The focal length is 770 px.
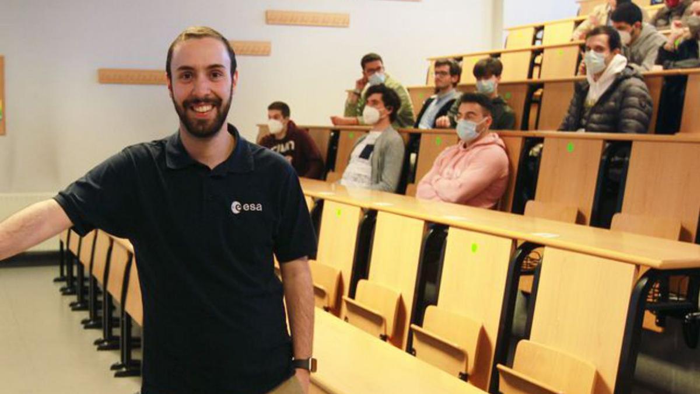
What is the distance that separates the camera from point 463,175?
3445mm

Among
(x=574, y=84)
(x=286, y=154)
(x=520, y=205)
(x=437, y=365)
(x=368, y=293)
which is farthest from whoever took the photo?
(x=286, y=154)

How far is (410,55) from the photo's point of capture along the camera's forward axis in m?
6.86

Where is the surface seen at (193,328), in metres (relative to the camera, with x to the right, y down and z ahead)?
(-0.25, 0.21, 1.25)

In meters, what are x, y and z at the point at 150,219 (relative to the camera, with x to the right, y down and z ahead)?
(-0.33, 0.04, 1.25)

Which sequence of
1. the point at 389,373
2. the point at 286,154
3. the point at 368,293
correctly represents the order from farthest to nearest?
the point at 286,154 → the point at 368,293 → the point at 389,373

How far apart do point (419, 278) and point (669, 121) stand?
1.90m

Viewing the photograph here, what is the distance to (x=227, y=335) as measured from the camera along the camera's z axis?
1257mm

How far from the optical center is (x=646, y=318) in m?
2.62

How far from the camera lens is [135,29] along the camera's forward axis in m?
6.04

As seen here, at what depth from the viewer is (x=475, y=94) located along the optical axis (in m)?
3.59

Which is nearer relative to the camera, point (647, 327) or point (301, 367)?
point (301, 367)

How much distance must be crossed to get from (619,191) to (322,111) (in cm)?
400

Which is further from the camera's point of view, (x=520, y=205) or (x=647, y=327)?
(x=520, y=205)

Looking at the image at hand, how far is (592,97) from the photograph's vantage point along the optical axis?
12.0 ft

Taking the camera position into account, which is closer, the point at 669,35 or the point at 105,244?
the point at 105,244

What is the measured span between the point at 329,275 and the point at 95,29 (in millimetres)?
3854

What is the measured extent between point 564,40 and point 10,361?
4.71 m

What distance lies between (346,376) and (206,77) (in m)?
0.87

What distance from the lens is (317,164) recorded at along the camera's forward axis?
4.98 m

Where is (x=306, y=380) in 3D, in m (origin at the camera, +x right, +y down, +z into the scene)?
(-0.08, 0.33, 1.36)

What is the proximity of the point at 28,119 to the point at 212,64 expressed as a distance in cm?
508

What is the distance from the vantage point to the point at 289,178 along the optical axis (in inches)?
52.4
